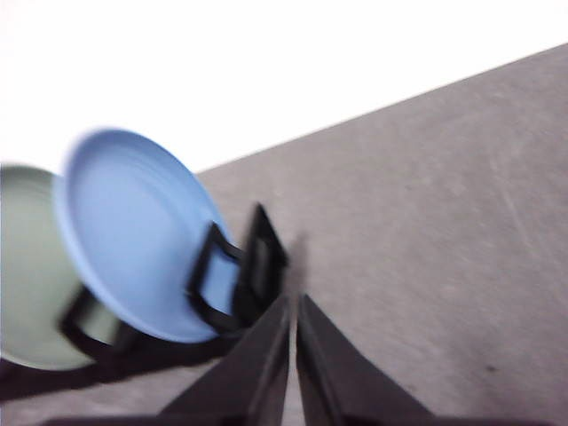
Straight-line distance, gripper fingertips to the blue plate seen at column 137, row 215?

282 mm

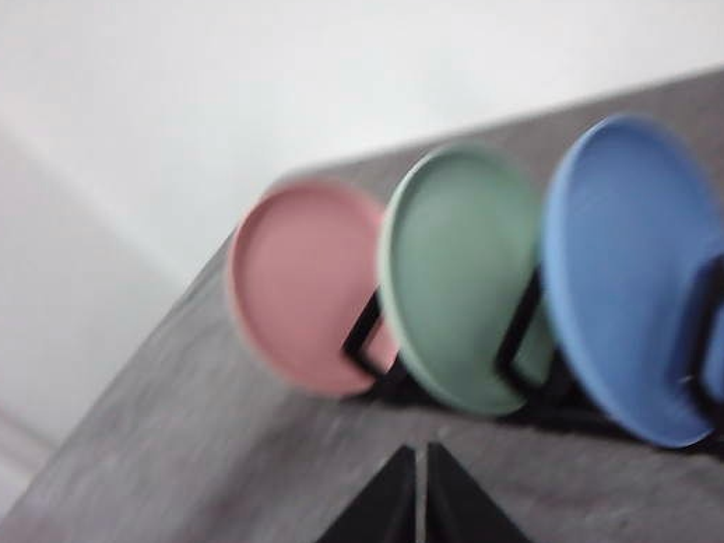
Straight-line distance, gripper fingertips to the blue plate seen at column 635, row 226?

329 mm

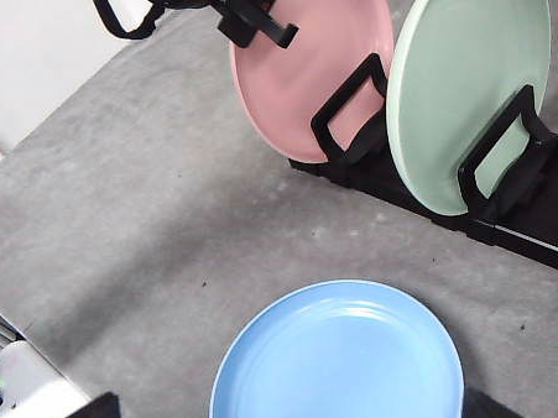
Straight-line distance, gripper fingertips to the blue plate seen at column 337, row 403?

322 mm

